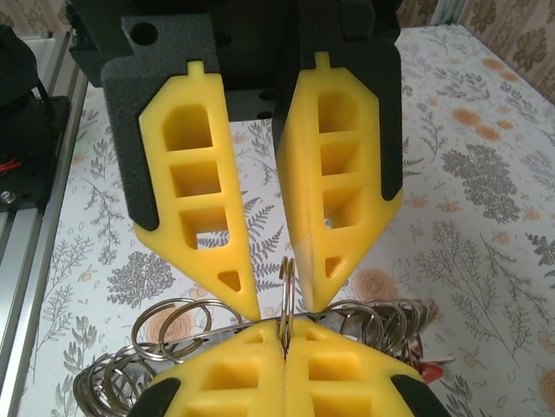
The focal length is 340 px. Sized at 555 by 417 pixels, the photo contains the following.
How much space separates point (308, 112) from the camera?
0.087 metres

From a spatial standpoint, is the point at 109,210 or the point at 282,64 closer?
the point at 282,64

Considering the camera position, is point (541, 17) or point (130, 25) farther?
point (541, 17)

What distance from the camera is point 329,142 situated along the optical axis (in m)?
0.088

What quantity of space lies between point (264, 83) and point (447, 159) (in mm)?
394

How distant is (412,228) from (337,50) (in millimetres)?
323

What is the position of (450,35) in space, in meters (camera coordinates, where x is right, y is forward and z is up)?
(0.334, 0.656, 0.338)

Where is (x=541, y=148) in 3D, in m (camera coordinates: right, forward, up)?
(0.361, 0.461, 0.082)

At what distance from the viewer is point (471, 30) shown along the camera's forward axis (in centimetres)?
69.4

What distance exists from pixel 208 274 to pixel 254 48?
6.8 centimetres

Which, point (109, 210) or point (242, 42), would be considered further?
point (109, 210)

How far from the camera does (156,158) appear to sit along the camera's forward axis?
0.266ft

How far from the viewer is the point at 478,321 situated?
1.021ft

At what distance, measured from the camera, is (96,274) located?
0.328 metres

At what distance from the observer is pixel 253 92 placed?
12.2 cm

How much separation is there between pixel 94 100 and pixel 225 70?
0.476 metres

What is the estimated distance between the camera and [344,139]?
3.51 inches
